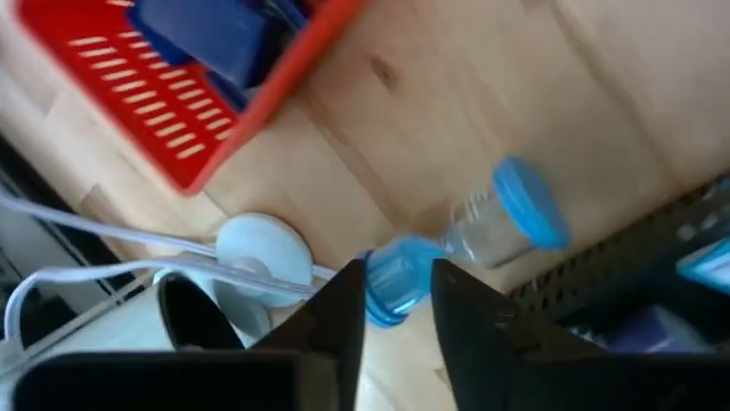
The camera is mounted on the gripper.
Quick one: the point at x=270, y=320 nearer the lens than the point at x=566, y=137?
no
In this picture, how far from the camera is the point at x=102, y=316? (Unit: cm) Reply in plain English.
I'd estimate 19.8 centimeters.
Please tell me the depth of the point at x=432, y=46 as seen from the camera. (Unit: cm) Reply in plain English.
It's about 16.0 centimeters away.
